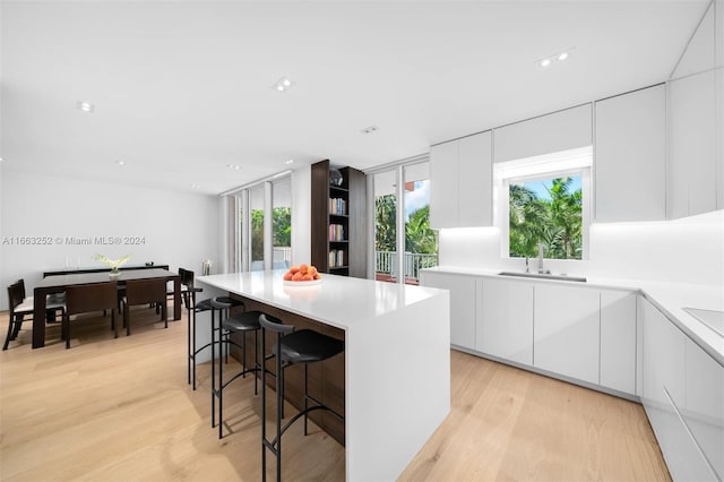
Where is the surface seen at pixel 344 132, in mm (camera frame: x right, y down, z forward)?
(-200, -1235, 3174)

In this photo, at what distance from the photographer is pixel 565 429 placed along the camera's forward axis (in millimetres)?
1831

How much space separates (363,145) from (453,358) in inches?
107

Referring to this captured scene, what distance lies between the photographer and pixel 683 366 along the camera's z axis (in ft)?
4.00

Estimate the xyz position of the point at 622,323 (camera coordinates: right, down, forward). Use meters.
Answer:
(1.98, 0.62, 2.11)

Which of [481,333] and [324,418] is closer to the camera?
[324,418]

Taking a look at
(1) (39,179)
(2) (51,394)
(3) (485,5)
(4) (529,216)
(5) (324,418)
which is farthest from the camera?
(1) (39,179)

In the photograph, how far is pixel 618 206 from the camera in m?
2.32

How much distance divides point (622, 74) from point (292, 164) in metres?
3.95

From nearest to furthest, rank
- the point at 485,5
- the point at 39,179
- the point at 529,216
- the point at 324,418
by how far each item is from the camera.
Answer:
1. the point at 485,5
2. the point at 324,418
3. the point at 529,216
4. the point at 39,179

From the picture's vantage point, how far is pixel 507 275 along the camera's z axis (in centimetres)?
278

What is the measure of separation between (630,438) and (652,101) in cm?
241

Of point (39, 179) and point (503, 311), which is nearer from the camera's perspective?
point (503, 311)

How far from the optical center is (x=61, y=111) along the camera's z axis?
2570 millimetres

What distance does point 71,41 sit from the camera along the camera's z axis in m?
1.66

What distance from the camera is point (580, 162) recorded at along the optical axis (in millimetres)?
2791

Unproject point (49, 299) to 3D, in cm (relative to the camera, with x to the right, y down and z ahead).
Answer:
(-439, 82, 390)

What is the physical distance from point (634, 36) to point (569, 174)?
59.0 inches

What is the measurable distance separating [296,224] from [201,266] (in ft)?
13.3

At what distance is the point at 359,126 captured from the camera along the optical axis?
9.75 ft

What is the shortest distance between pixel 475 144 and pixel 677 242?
1.87m

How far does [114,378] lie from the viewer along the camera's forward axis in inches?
101

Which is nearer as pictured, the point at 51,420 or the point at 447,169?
the point at 51,420
